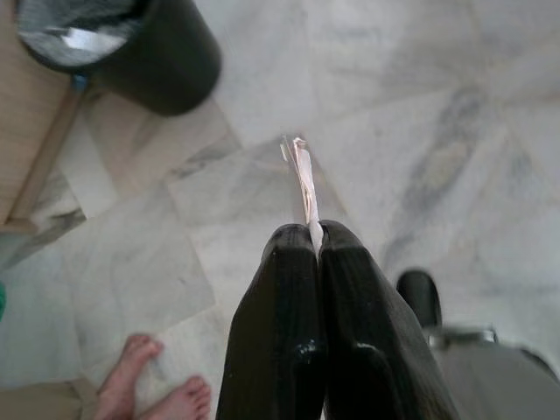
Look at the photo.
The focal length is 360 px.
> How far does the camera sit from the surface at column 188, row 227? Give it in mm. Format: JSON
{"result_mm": 802}
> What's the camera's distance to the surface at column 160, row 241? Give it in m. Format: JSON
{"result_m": 0.820}
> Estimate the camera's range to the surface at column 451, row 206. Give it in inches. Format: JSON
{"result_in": 25.1}
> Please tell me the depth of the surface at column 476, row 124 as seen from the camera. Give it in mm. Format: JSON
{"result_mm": 655}
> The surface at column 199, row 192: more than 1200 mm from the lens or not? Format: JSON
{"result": false}
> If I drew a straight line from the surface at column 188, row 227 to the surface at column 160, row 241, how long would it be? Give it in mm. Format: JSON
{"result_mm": 78}
